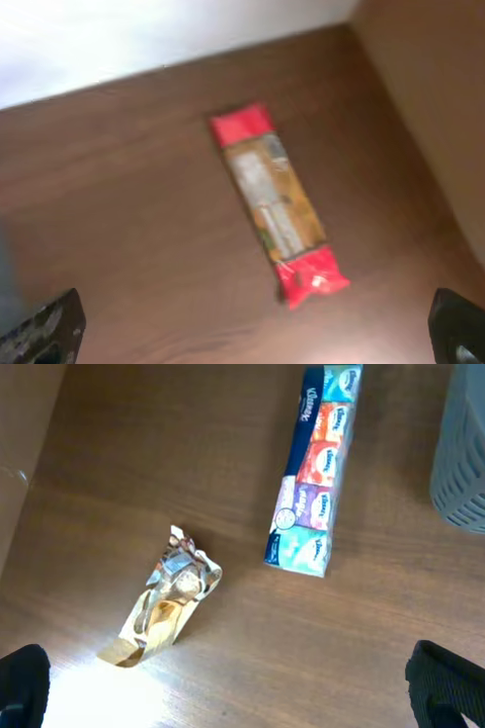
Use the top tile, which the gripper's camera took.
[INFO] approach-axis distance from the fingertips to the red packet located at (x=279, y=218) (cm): 32.8
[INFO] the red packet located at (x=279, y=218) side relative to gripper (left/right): right
